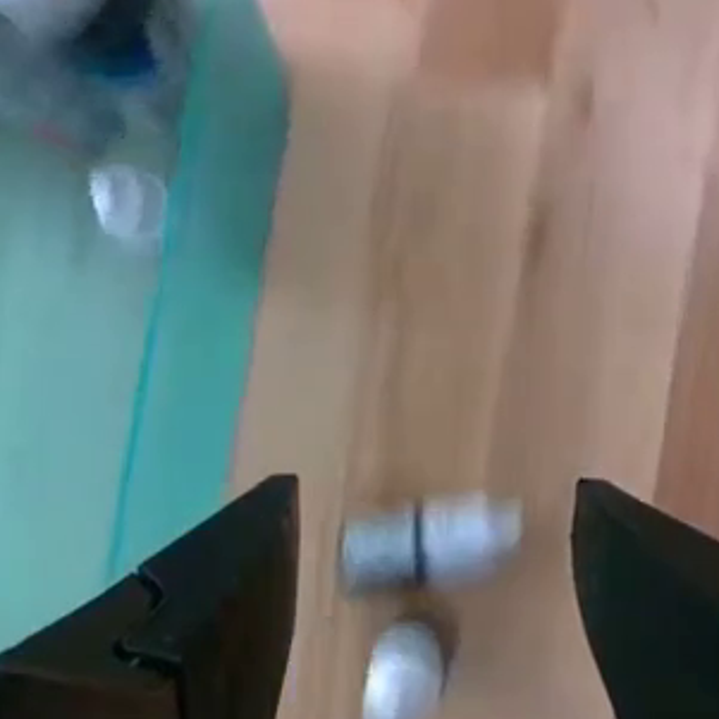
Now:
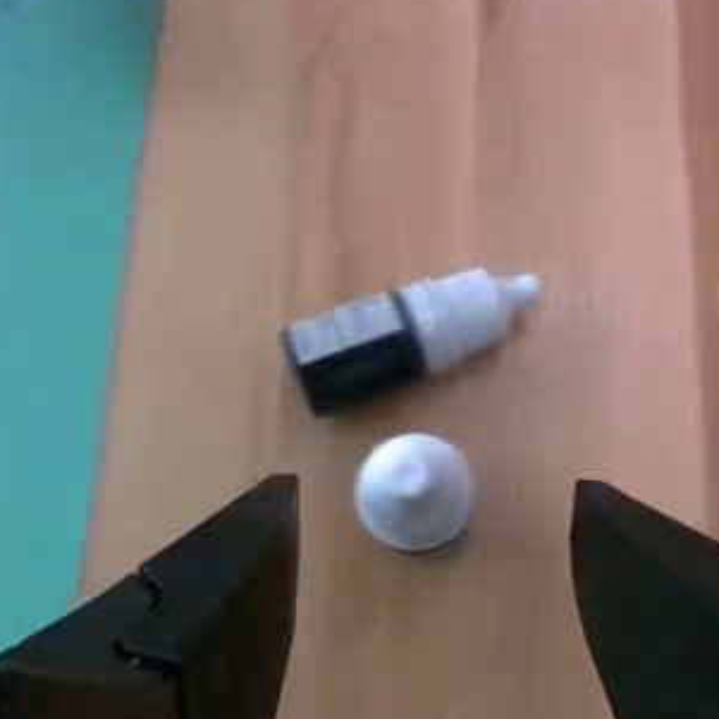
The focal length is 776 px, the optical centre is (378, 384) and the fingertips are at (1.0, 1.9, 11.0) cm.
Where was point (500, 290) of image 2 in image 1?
[491, 532]
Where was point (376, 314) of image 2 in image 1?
[401, 540]
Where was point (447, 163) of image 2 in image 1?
[477, 395]
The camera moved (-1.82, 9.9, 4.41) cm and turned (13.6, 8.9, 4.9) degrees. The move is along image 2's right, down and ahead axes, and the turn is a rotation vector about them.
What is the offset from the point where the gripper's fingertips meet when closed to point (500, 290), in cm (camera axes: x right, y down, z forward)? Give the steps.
Match in image 1: (491, 532)
Lens distortion: small
Without the rotation = (491, 532) rotated by (-13.6, -8.9, -4.9) degrees = (394, 727)
Parallax in y = 727 − 290 = 437 px
Pixels from centre = 727 − 384 = 343 px
Depth = (focal length × move down − pixels from centre × move ahead) / parallax = (776 × 9.9 − 343 × 4.41) / 437 = (7682.4 − 1512.63) / 437 = 6169.77 / 437 = 14.1 cm
Right of the camera = (x − centre x) × depth / focal length = (500 − 378) × 14.1 / 776 = 2.2 cm
Down from the camera = (y − centre y) × depth / focal length = (290 − 384) × 14.1 / 776 = -1.7 cm
Offset = (right, down, depth) − fingertips = (2.2, -1.7, 14.1) − (1.0, 1.9, 11.0) = (1.2, -3.6, 3.1) cm
Would closing now pinch that exact spot? no
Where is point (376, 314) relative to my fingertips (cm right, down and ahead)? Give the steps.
Match in image 1: (401, 540)
Lens distortion: small
Without the rotation = (401, 540) rotated by (-13.6, -8.9, -4.9) degrees = (299, 750)
Parallax in y = 750 − 314 = 436 px
Pixels from centre = 750 − 384 = 366 px
Depth = (focal length × move down − pixels from centre × move ahead) / parallax = (776 × 9.9 − 366 × 4.41) / 436 = (7682.4 − 1614.06) / 436 = 6068.34 / 436 = 13.9 cm
Right of the camera = (x − centre x) × depth / focal length = (376 − 378) × 13.9 / 776 = 0.0 cm
Down from the camera = (y − centre y) × depth / focal length = (314 − 384) × 13.9 / 776 = -1.3 cm
Offset = (right, down, depth) − fingertips = (0.0, -1.3, 13.9) − (1.0, 1.9, 11.0) = (-1.0, -3.2, 2.9) cm
Would closing now pinch that exact spot? no
